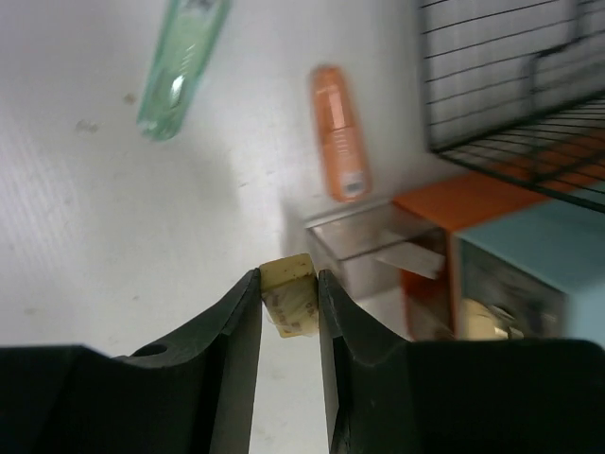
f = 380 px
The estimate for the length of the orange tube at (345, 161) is 8.4 cm.
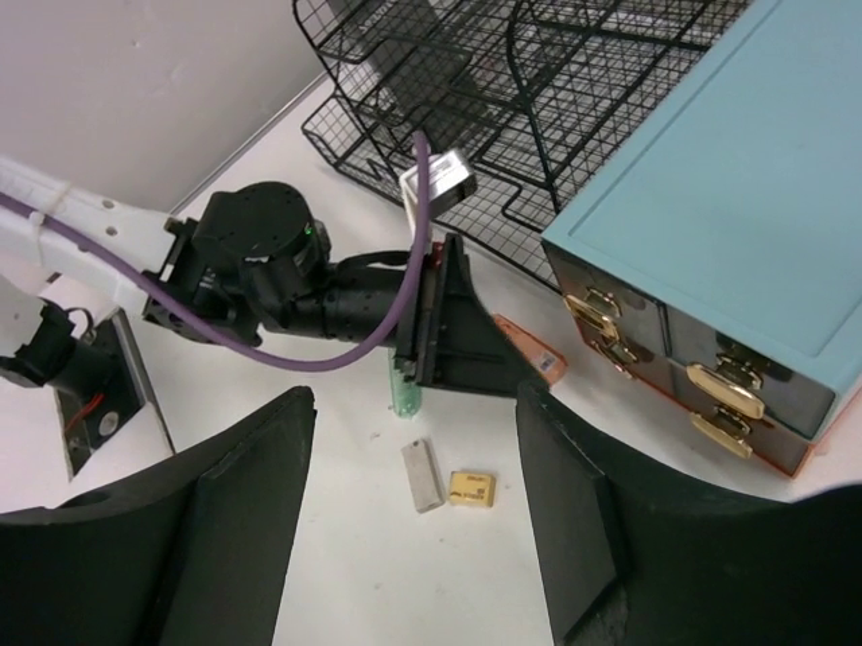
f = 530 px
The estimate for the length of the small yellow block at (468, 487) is 3.3 cm.
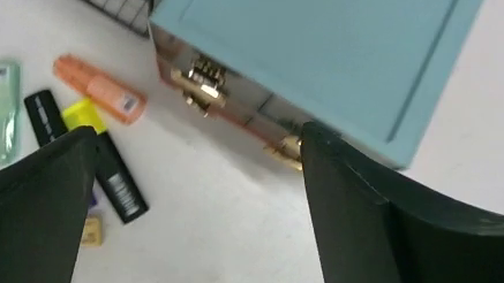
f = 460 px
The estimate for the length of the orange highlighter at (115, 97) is 8.5 cm.
